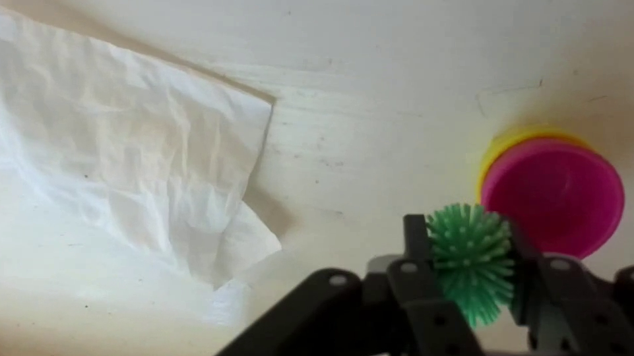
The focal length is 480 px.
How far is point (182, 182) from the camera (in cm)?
25.7
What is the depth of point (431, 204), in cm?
27.2
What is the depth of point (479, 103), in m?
0.245
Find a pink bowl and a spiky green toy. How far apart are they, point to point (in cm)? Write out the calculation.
Pink bowl: pixel (553, 184), depth ~ 23.6 cm
Spiky green toy: pixel (468, 231), depth ~ 16.3 cm
Difference in the image plane ~ 5.7 cm
Depth difference = 23.6 - 16.3 = 7.3 cm
Distance = sqrt(difference in the image plane**2 + depth difference**2) = sqrt(5.7**2 + 7.3**2) = 9.3 cm
